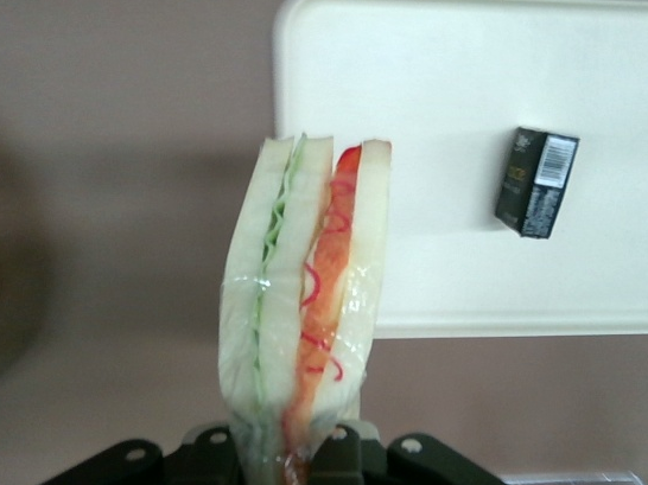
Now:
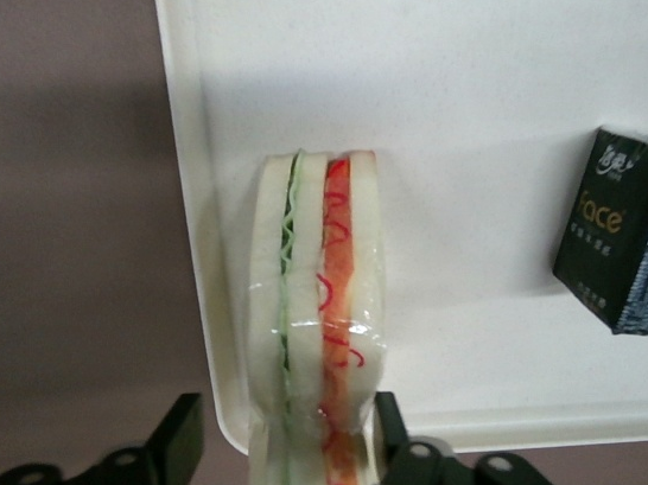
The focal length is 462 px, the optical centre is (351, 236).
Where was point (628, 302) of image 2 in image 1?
[527, 217]
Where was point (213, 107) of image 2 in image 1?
[299, 107]
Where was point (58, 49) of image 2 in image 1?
[218, 72]
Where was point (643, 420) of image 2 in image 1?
[559, 323]
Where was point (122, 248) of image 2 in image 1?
[237, 189]
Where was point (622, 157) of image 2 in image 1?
[526, 140]
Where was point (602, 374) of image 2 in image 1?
[530, 288]
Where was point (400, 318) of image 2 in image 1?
[401, 242]
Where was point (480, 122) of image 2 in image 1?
[449, 121]
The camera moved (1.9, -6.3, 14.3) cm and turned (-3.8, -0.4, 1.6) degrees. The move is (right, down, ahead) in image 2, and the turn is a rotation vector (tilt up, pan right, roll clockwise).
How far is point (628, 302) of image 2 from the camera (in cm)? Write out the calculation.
In image 1: (527, 217)
Lens distortion: small
With the camera's turn undone = (527, 217) rotated by (3.8, 0.4, -1.6) degrees = (531, 181)
Shift in y = 181 − 302 = -121 px
Pixels from centre = 181 − 236 = -55 px
Depth = (focal length × move down − pixels from centre × move ahead) / shift = (462 × (-6.3) − (-55) × 14.3) / (-121) = (-2910.6 − (-786.5)) / (-121) = -2124.1 / (-121) = 17.6 cm
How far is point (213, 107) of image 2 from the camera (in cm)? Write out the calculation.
In image 1: (299, 107)
Lens distortion: small
With the camera's turn undone = (299, 107) rotated by (3.8, 0.4, -1.6) degrees = (297, 75)
Shift in x = 297 − 213 = 84 px
Pixels from centre = 297 − 351 = -54 px
Depth = (focal length × move right − pixels from centre × move ahead) / shift = (462 × 1.9 − (-54) × 14.3) / 84 = (877.8 − (-772.2)) / 84 = 1650 / 84 = 19.6 cm
